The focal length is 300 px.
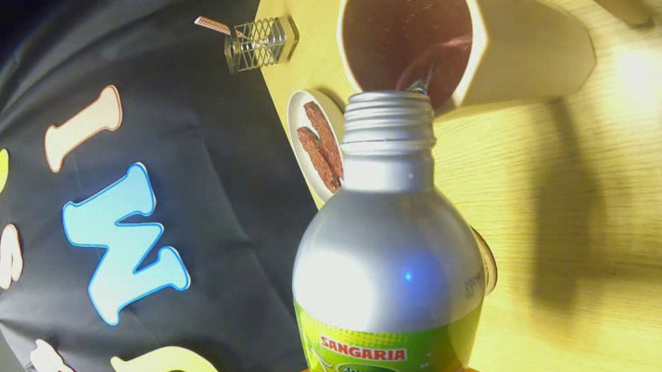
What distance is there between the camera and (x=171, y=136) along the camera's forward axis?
0.66m

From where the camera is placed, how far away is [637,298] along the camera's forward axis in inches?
4.34

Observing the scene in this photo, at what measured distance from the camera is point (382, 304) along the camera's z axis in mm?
68

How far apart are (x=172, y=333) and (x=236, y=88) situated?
26.73 inches

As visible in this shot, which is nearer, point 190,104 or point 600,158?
point 600,158

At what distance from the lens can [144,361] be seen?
1.690ft

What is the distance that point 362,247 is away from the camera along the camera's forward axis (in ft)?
0.24

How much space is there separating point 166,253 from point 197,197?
0.524 feet

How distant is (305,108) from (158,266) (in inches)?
19.66

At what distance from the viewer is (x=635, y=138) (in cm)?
10.2

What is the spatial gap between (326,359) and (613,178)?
18.7 cm

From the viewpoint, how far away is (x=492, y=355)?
26.9 centimetres

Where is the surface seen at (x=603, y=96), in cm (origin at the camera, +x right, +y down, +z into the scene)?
(14.3, -7.2, 11.3)

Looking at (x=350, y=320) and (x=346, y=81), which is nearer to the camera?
(x=350, y=320)

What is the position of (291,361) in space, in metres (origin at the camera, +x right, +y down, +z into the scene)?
(-0.112, 0.451, 0.589)

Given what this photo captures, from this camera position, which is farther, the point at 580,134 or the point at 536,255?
the point at 536,255

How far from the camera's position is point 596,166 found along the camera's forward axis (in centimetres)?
13.2
